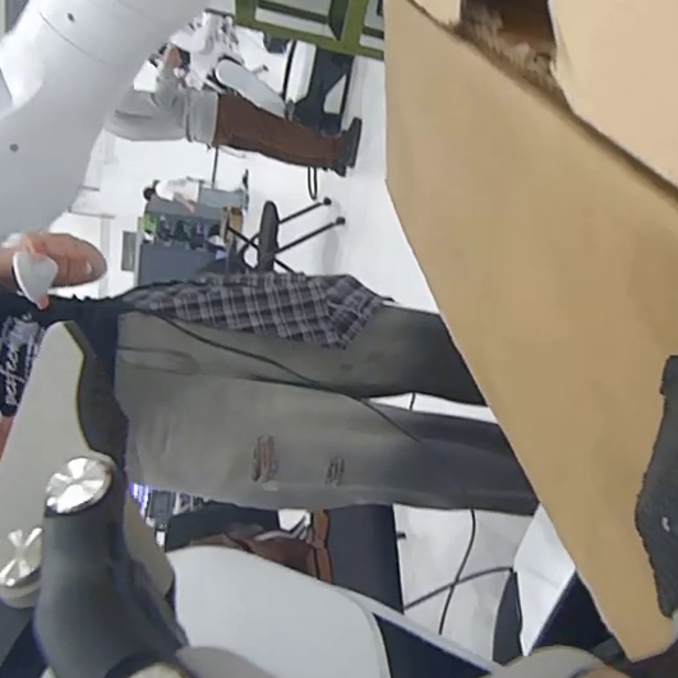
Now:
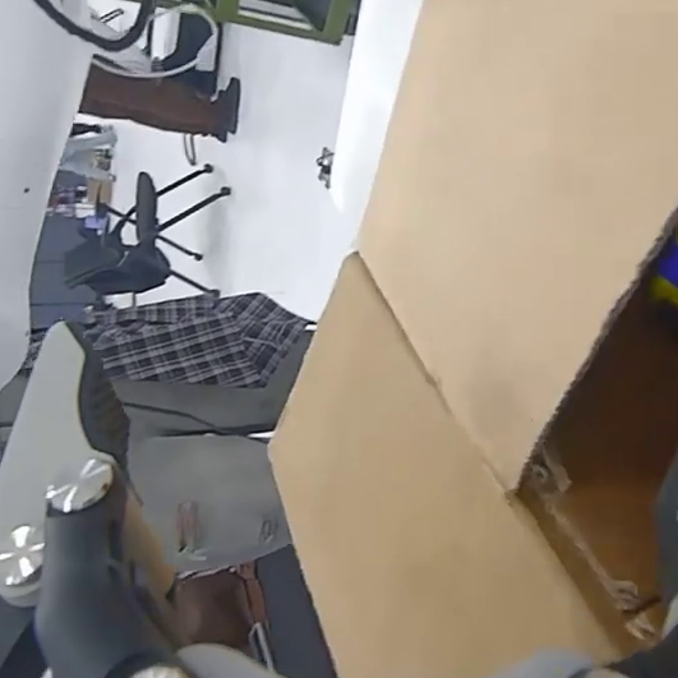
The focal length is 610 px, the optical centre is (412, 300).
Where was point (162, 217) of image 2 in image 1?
[281, 242]
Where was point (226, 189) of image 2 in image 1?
[341, 219]
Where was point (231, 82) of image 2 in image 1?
[354, 122]
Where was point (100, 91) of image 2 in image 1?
[235, 123]
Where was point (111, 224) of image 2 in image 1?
[237, 246]
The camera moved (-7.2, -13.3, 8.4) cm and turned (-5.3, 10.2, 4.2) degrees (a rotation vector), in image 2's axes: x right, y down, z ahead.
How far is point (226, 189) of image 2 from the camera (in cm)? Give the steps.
Match in image 1: (341, 219)
Lens distortion: small
Without the rotation = (341, 219) rotated by (5.3, -10.2, -4.2) degrees = (217, 166)
Shift in y = 166 - 189 = -23 px
Pixels from centre = 166 - 300 = -134 px
Depth = (focal length · move down - pixels from centre · move ahead) / shift = (610 · (-13.3) - (-134) · 8.4) / (-23) = (-8113 - (-1125.6)) / (-23) = -6987.4 / (-23) = 303.8 cm
